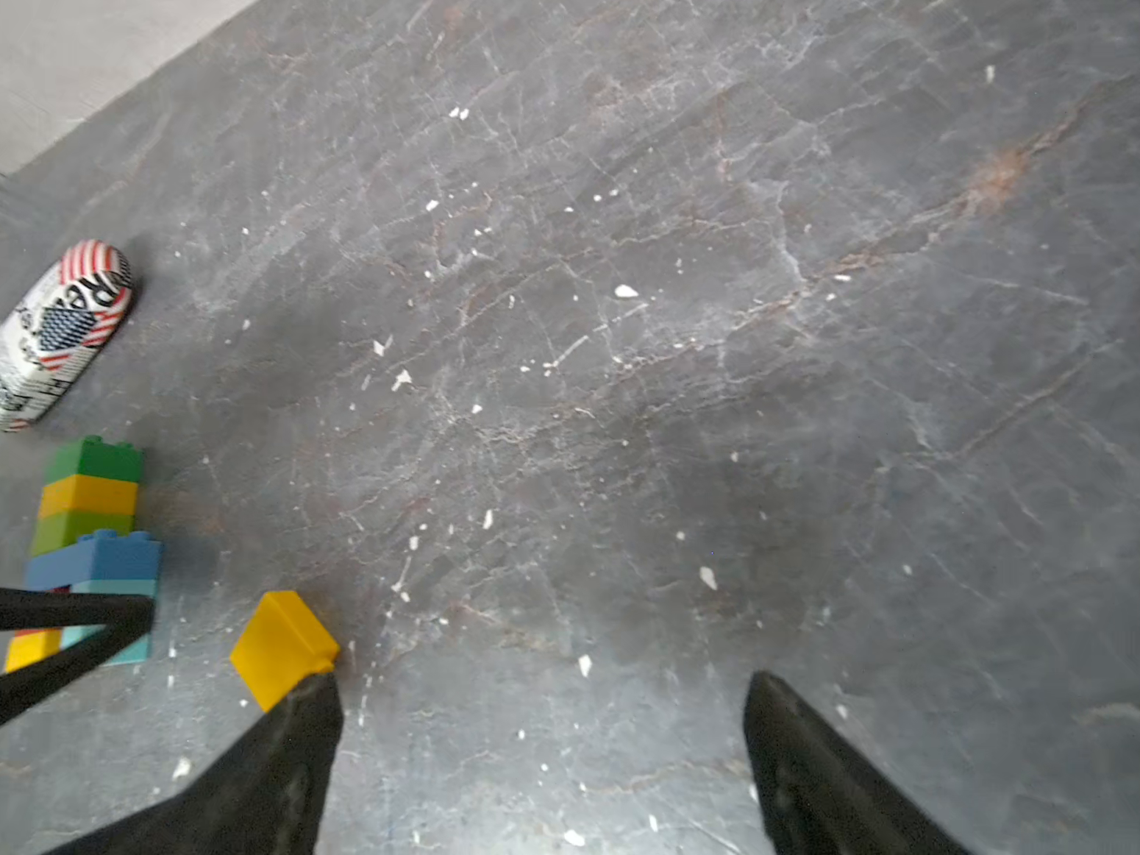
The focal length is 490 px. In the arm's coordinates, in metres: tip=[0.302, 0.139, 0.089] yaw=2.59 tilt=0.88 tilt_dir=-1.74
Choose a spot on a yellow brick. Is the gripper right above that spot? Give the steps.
Yellow brick: pixel (287, 647)
Where the gripper would land: (646, 657)
Error right in the picture ~ -0.149 m
Error up in the picture ~ -0.002 m
Picture right, in the arm's axes = (cos(yaw), sin(yaw)) = (cos(2.59), sin(2.59)) = (-0.852, 0.524)
Picture up, in the arm's axes = (-sin(yaw), cos(yaw)) = (-0.524, -0.852)
Move = error right * picture right + error up * picture up = -0.149 * (-0.852, 0.524) + (-0.002) * (-0.524, -0.852) = (0.128, -0.076) m
Target = tip + move = (0.302, 0.139) + (0.128, -0.076) = (0.430, 0.063) m
Distance to move = sqrt(0.128**2 + (-0.076)**2) = 0.149 m
Lined up (within 0.02 m)? 0.149 >= 0.02, so no
